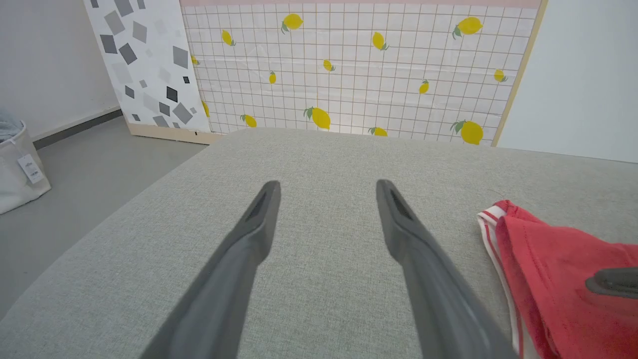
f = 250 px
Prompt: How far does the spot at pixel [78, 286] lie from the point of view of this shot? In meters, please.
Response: 0.223 m

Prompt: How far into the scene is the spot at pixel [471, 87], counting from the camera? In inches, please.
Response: 32.9 in

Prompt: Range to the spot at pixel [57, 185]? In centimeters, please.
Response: 104.6 cm

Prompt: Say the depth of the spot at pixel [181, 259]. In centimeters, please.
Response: 24.7 cm

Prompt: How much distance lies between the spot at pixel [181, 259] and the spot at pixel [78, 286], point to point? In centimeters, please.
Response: 9.8 cm

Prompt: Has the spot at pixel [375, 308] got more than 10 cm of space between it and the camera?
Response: Yes

